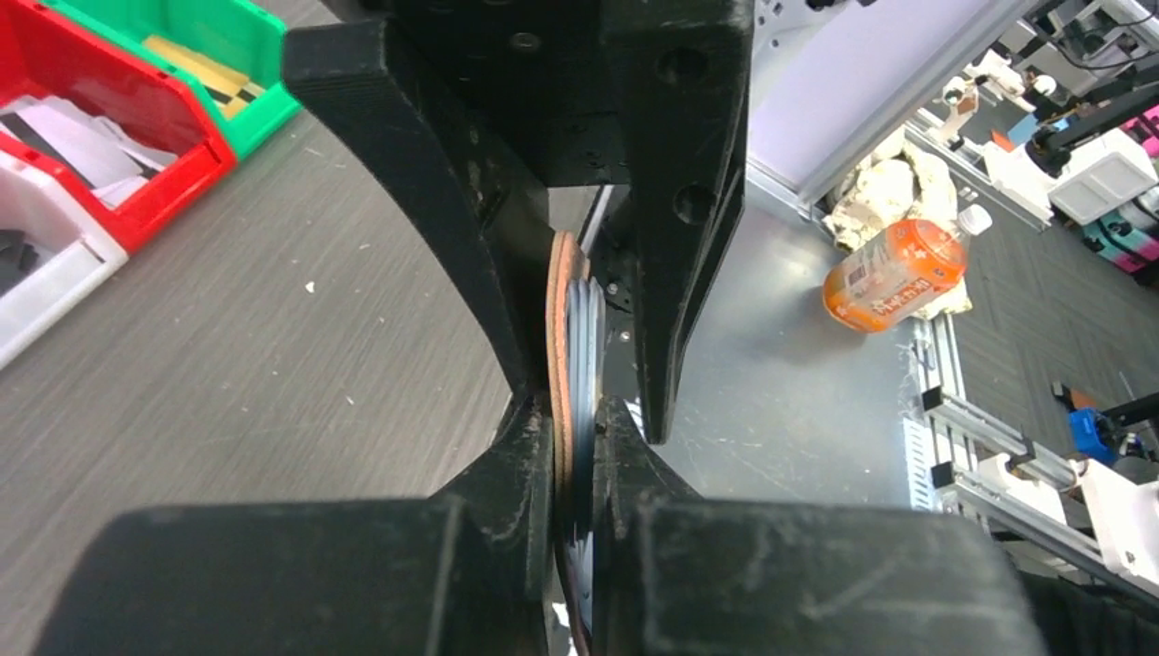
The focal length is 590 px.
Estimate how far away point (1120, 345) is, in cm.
365.4
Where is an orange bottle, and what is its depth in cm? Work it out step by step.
Pixel: (904, 269)
Opposite edges: (887, 228), (932, 300)
Apparent span = √((932 - 887)² + (300 - 228)²) = 85 px
Real span ≈ 10.3 cm
Depth = focal length · real span / apparent span = 590 · 10.3 / 85 = 71.5 cm
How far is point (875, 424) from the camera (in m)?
0.71
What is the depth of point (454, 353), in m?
0.52
